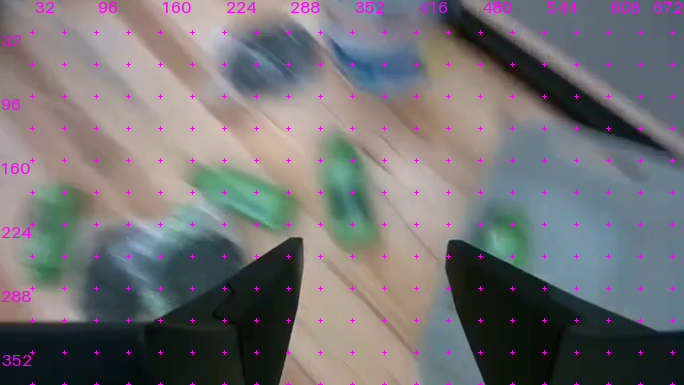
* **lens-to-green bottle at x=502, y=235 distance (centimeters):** 27.8
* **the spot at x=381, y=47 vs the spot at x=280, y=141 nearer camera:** spot at x=381, y=47
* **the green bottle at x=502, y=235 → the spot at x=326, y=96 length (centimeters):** 20.5
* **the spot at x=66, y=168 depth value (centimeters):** 36.3
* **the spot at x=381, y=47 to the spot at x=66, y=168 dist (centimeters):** 34.8
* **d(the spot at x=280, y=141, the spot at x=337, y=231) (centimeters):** 10.5
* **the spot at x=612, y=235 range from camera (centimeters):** 28.6
